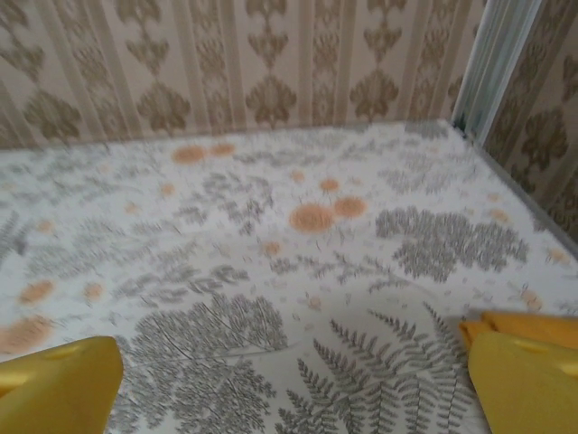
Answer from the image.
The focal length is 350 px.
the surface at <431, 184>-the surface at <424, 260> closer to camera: the surface at <424, 260>
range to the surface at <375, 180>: 14.9 inches
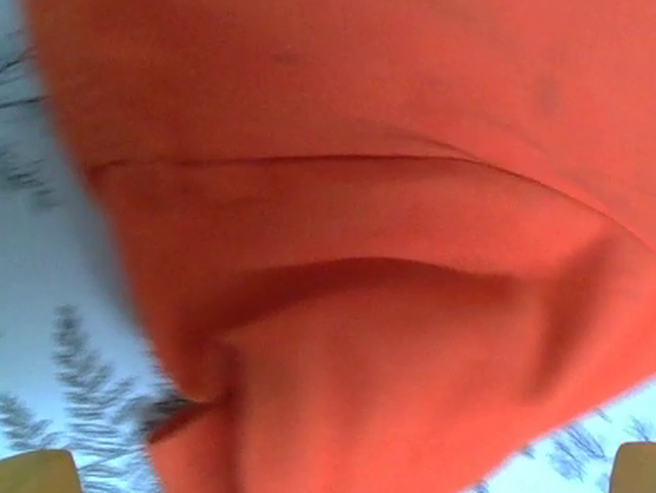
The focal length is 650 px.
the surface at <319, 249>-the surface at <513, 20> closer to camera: the surface at <319, 249>
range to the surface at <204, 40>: 5.7 inches
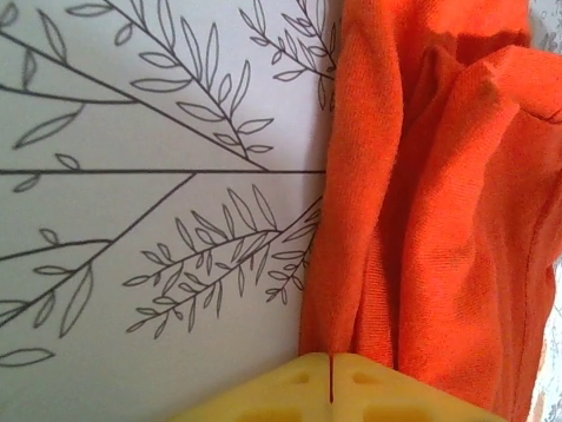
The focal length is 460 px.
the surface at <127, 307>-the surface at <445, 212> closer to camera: the surface at <127, 307>
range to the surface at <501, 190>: 5.6 inches
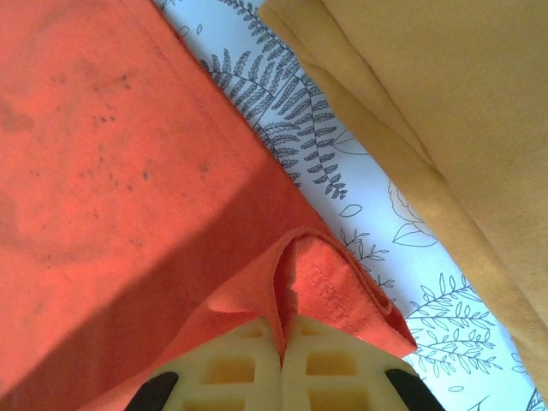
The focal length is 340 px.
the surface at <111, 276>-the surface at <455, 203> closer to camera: the surface at <455, 203>
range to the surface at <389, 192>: 5.2 inches
